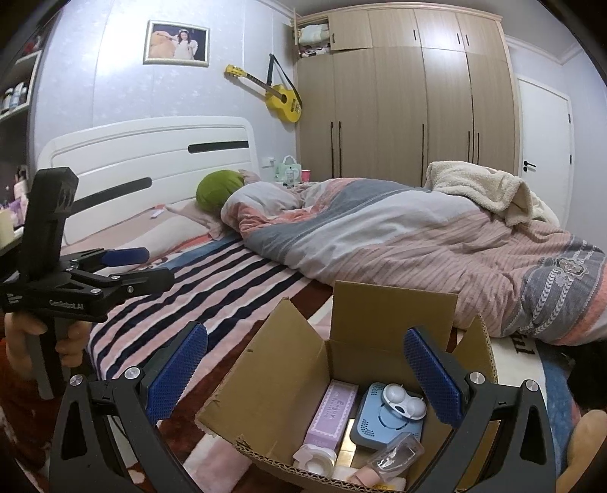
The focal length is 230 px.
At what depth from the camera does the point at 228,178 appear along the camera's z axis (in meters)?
0.935

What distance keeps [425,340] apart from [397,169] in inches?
81.96

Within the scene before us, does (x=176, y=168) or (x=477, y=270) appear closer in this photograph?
(x=477, y=270)

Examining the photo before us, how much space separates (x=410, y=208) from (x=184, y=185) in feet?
3.854

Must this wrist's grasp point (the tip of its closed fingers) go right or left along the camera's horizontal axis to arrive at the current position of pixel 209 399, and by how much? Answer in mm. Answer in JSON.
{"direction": "left", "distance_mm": 65}

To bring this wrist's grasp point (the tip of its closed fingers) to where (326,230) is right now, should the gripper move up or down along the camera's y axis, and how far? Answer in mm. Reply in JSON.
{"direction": "up", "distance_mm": 105}

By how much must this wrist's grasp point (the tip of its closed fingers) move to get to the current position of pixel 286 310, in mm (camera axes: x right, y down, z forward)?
(-17, 15, 97)

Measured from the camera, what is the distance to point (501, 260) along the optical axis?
400 millimetres

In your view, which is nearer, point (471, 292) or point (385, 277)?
point (471, 292)

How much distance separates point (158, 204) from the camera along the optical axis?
3.314 feet

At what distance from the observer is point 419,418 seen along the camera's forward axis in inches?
7.58

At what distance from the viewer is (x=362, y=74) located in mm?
1569

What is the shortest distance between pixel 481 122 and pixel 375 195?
1.693 metres

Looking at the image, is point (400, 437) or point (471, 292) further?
point (471, 292)

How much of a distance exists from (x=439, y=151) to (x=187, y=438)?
219.2 centimetres

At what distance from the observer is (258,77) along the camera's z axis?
4.969ft

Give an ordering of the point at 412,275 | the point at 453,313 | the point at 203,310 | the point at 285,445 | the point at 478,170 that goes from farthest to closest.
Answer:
the point at 478,170 > the point at 203,310 > the point at 412,275 > the point at 453,313 > the point at 285,445

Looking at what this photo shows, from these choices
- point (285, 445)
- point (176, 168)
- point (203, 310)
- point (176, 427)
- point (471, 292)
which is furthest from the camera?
point (176, 168)

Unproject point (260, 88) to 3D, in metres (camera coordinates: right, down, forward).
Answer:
(-0.366, -1.472, 1.614)

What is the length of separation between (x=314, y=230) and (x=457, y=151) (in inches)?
68.24

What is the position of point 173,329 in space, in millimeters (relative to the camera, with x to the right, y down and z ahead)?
(-271, 149, 421)

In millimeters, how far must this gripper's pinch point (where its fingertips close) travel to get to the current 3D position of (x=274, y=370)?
88

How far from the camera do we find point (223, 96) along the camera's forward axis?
1326mm

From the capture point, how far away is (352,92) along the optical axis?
170.7 centimetres

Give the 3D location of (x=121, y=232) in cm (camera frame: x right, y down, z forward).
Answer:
(-75.8, -10.8, 75.3)

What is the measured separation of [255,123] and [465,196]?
1707 millimetres

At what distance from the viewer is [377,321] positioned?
0.741 feet
